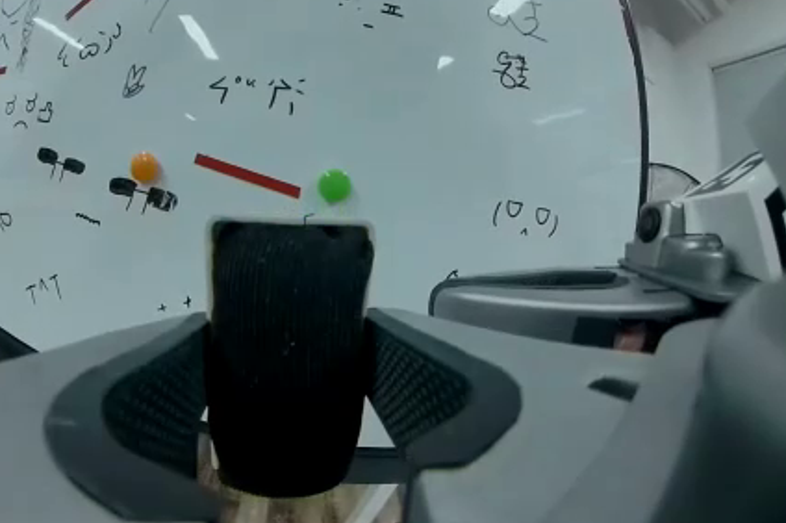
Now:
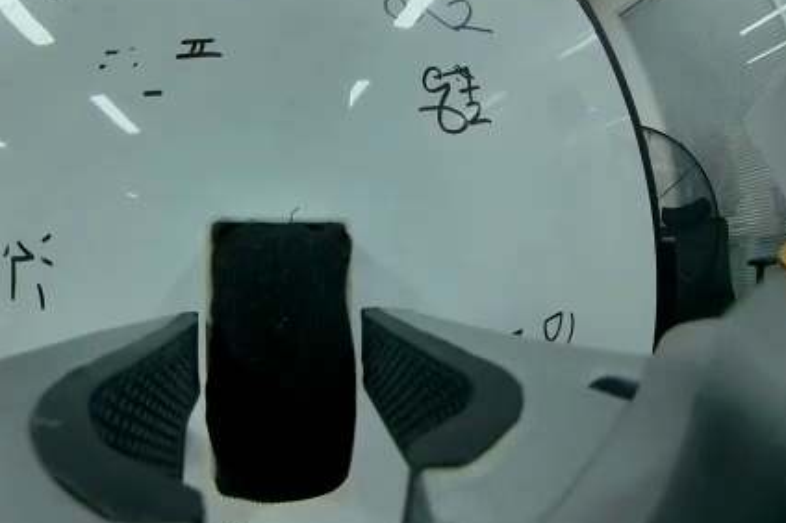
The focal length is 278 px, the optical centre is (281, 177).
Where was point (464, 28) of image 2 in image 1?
[531, 36]
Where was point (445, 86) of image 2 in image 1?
[508, 63]
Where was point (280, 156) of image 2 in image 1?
[424, 72]
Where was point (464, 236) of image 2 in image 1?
[500, 137]
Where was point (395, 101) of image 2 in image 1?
[481, 62]
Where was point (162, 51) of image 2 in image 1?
[373, 5]
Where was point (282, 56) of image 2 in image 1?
[431, 26]
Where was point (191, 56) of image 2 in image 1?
[388, 13]
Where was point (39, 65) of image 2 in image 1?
out of view
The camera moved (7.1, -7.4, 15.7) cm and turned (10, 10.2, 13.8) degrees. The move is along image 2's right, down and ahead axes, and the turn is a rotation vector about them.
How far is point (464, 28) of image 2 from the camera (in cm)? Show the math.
In image 1: (531, 36)
Lens distortion: too large to triangulate
Depth by eye ≈ 16.2 cm
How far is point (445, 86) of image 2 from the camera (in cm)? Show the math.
In image 1: (508, 63)
Lens distortion: too large to triangulate
Depth by eye ≈ 14.9 cm
